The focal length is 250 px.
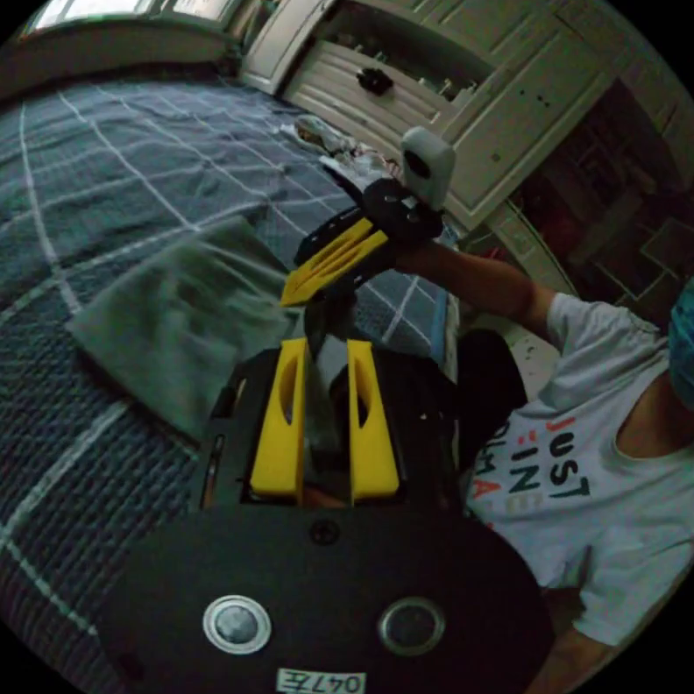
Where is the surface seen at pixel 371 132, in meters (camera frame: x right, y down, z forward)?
(0.172, -1.317, 1.172)

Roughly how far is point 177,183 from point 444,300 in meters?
0.751

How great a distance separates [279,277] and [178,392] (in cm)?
21.1

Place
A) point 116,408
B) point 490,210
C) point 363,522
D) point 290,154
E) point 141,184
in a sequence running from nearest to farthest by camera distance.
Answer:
point 363,522, point 116,408, point 141,184, point 290,154, point 490,210

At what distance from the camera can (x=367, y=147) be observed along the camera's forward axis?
3.300ft

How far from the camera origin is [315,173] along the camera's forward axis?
72.5 centimetres

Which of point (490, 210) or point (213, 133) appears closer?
point (213, 133)

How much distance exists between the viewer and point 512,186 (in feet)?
3.593

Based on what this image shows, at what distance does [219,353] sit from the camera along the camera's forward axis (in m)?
0.231

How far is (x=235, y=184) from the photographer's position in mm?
440

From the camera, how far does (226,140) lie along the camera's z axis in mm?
546

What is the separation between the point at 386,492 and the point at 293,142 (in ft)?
3.874

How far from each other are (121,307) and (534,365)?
1945mm

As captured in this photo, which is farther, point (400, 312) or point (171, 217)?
point (400, 312)

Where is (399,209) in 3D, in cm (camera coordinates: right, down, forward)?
(4.6, -11.7, 18.9)

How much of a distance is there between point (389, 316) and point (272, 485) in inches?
17.61

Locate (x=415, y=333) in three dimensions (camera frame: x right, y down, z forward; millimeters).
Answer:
(145, -28, 507)

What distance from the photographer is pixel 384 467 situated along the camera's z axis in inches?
2.67

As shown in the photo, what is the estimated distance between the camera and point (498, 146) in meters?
0.976

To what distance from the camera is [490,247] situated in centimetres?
139.9

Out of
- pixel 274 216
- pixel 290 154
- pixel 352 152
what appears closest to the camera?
pixel 274 216

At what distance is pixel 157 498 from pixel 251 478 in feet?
0.539
